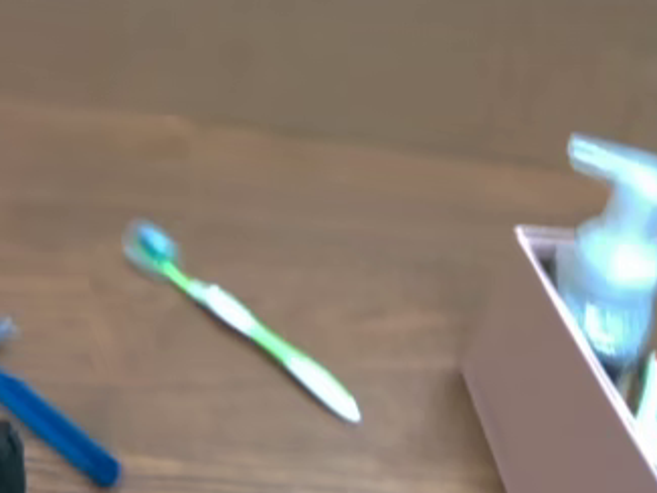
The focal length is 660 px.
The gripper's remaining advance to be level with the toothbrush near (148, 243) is 13 in.
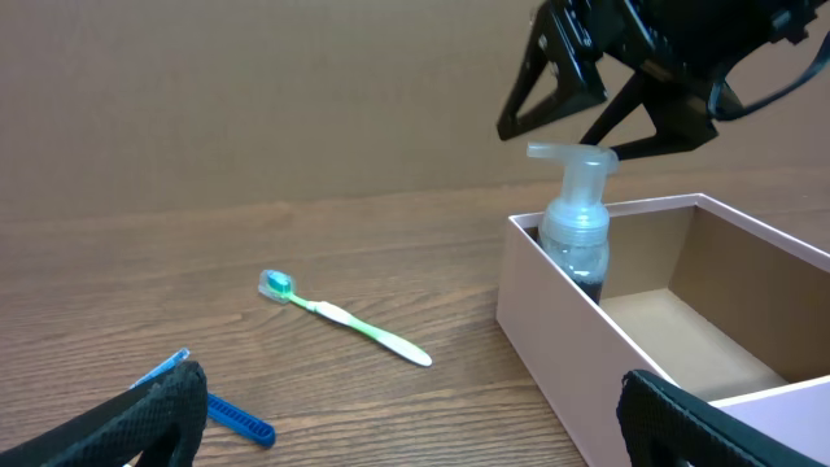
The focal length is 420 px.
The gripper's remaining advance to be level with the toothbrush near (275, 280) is 10 in.
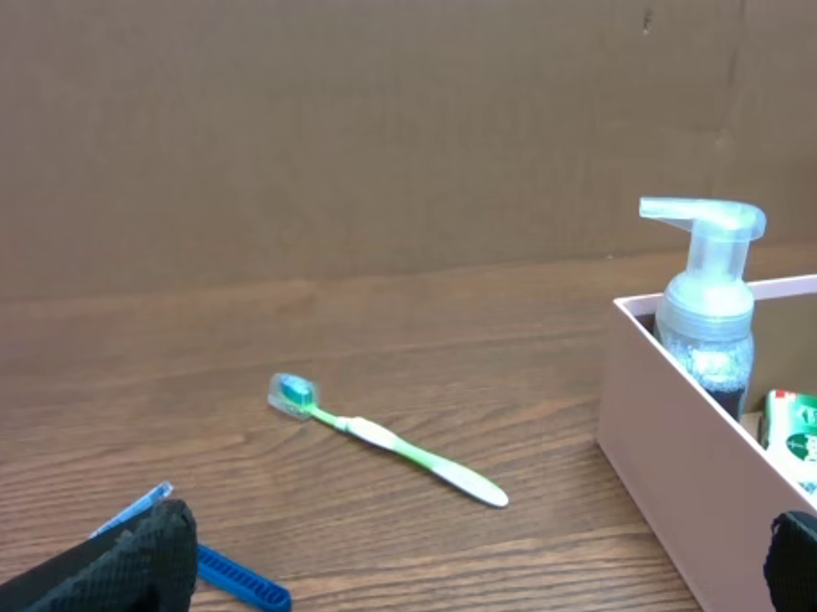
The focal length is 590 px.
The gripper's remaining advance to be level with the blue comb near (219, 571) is 5 in.
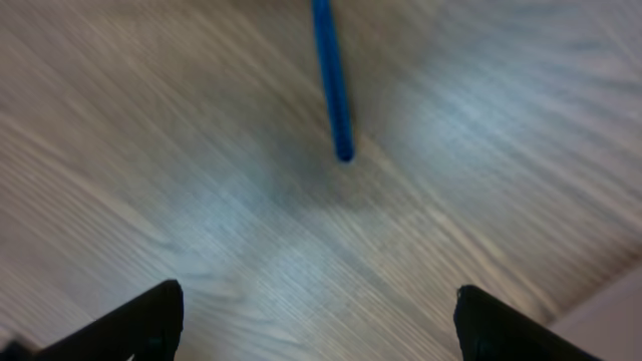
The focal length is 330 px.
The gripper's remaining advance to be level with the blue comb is 5 in.
